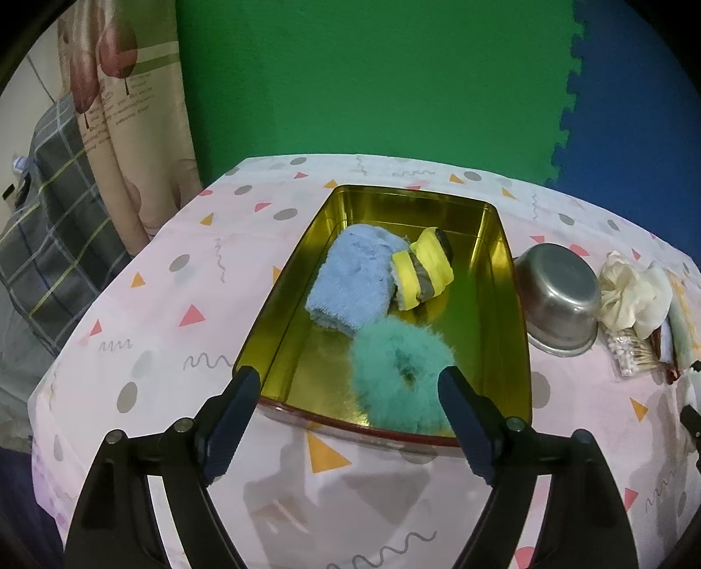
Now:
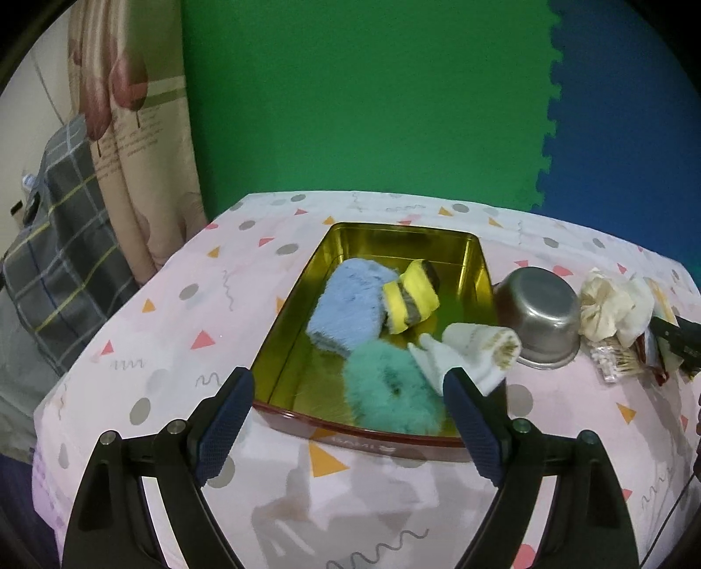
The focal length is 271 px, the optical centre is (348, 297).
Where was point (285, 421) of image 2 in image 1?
[280, 413]
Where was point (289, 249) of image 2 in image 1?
[287, 214]
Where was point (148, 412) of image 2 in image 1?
[135, 399]
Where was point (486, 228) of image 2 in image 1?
[500, 199]
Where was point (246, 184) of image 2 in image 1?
[243, 148]
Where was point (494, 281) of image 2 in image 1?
[513, 256]
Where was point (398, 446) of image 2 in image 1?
[405, 443]
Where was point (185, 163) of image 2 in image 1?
[179, 129]
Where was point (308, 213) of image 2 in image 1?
[309, 176]
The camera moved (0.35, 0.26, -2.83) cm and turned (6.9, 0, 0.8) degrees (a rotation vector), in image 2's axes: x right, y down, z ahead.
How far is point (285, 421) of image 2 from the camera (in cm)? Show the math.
Same point in image 1: (280, 413)
Lens distortion: too large to triangulate
Estimated depth ≈ 16.5 cm
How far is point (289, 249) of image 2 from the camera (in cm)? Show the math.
Same point in image 1: (287, 214)
Lens distortion: small
Without the rotation = (287, 214) rotated by (-6.9, 0, -0.8) degrees = (288, 249)
Parallax in x = 288 - 289 = -1 px, too small to triangulate
Estimated depth ≈ 37.0 cm
